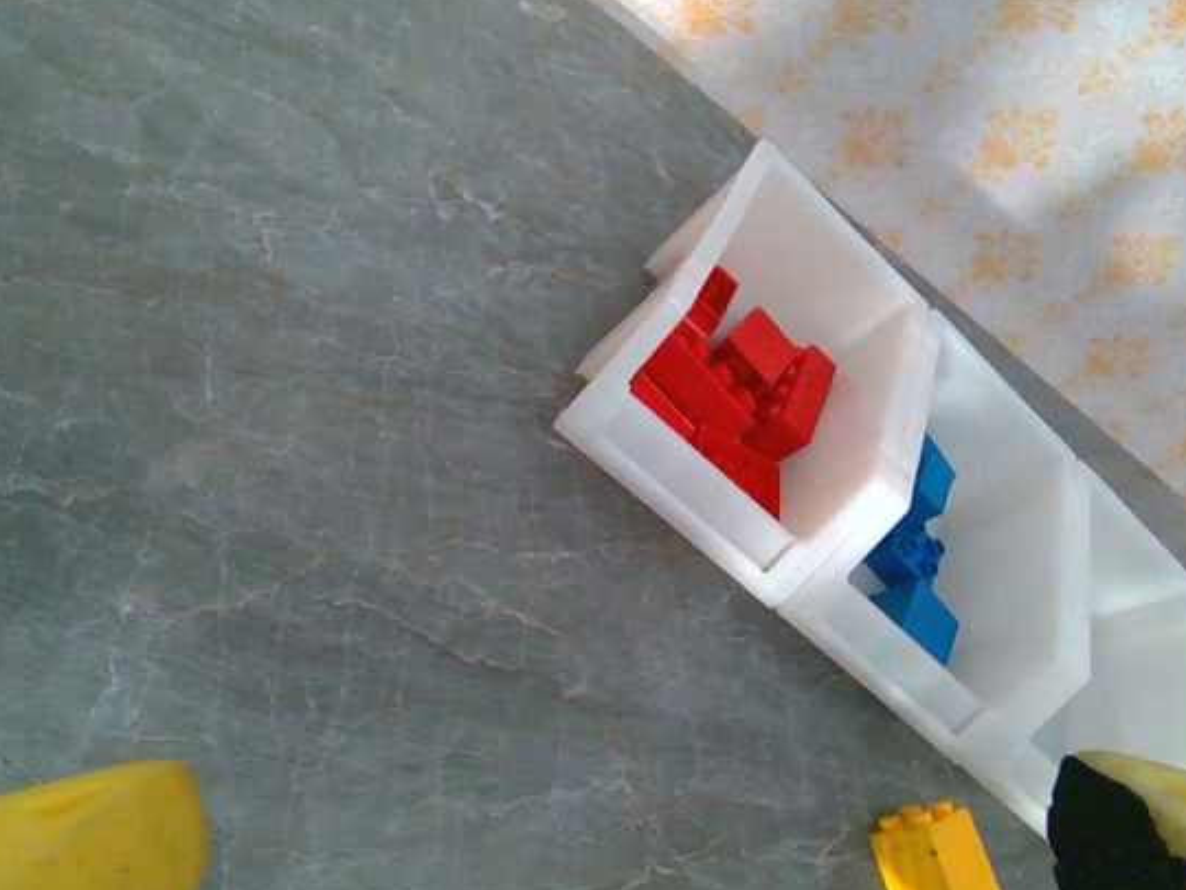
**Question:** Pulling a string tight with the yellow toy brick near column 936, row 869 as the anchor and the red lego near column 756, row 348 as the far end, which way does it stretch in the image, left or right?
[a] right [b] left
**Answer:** [b]

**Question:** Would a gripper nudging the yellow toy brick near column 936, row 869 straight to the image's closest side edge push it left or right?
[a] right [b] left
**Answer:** [a]

